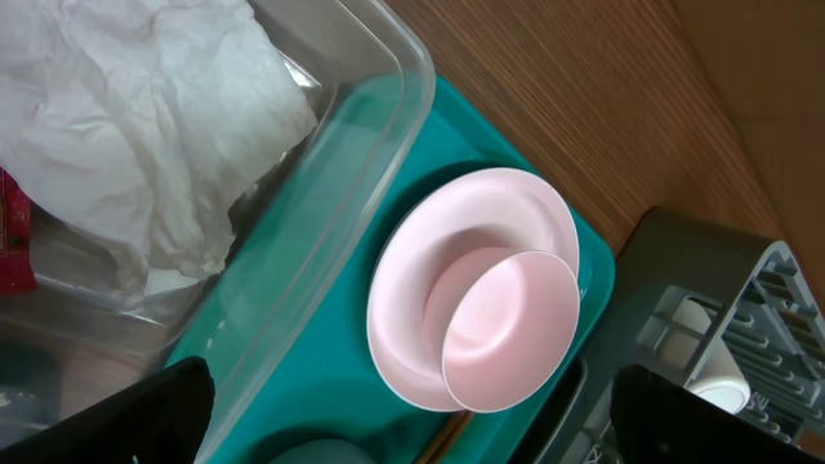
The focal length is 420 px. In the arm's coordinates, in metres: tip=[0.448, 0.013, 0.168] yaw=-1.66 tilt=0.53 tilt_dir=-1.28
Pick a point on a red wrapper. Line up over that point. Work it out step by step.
Red wrapper: pixel (21, 205)
Where the gripper would land: (314, 272)
Offset right in the picture: about -0.103 m
Offset up in the picture: about 0.021 m
Picture right, in the arm's axes = (cos(yaw), sin(yaw)) = (cos(-1.66), sin(-1.66)) = (-0.089, -0.996)
Picture up, in the arm's axes = (-sin(yaw), cos(yaw)) = (0.996, -0.089)
Move = offset right * picture right + offset up * picture up = -0.103 * (-0.089, -0.996) + 0.021 * (0.996, -0.089) = (0.030, 0.101) m
Target = tip + move = (0.448, 0.013) + (0.030, 0.101) = (0.478, 0.114) m
Length of the move = sqrt(0.030^2 + 0.101^2) = 0.105 m
Lined up before moving (within 0.02 m)? 0.105 >= 0.02, so no
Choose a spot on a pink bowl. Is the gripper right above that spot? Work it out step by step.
Pink bowl: pixel (511, 330)
Where the gripper would land: (314, 272)
Offset right in the picture: about 0.178 m
Offset up in the picture: about -0.108 m
Picture right, in the arm's axes = (cos(yaw), sin(yaw)) = (cos(-1.66), sin(-1.66)) = (-0.089, -0.996)
Picture up, in the arm's axes = (-sin(yaw), cos(yaw)) = (0.996, -0.089)
Move = offset right * picture right + offset up * picture up = 0.178 * (-0.089, -0.996) + (-0.108) * (0.996, -0.089) = (-0.123, -0.168) m
Target = tip + move = (0.448, 0.013) + (-0.123, -0.168) = (0.325, -0.155) m
Length of the move = sqrt((-0.123)^2 + (-0.168)^2) = 0.208 m
Lined up (within 0.02 m)? 0.208 >= 0.02, so no
